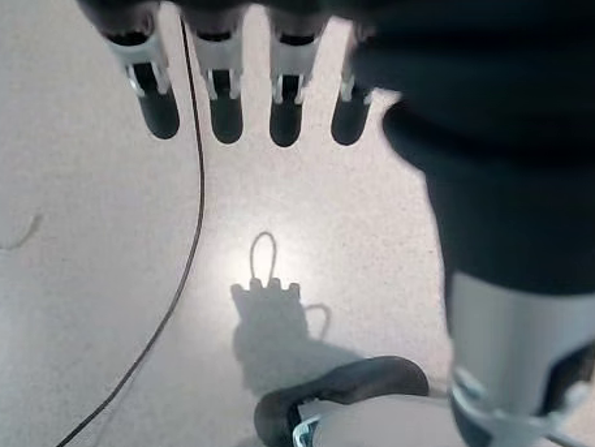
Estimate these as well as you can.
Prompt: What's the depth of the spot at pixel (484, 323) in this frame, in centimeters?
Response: Roughly 8.0 centimeters.

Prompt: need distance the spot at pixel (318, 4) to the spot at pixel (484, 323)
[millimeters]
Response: Close to 71 millimeters.

